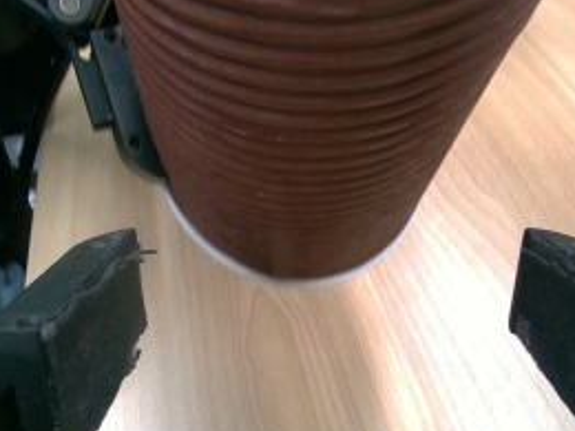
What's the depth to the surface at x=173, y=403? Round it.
0.21 m
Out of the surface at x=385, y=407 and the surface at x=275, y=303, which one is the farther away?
the surface at x=275, y=303
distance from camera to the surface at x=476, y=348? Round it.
0.20 m
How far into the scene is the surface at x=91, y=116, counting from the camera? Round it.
0.12 m
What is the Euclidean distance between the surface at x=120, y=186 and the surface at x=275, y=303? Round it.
0.14 m
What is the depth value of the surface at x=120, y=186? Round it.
0.30 m
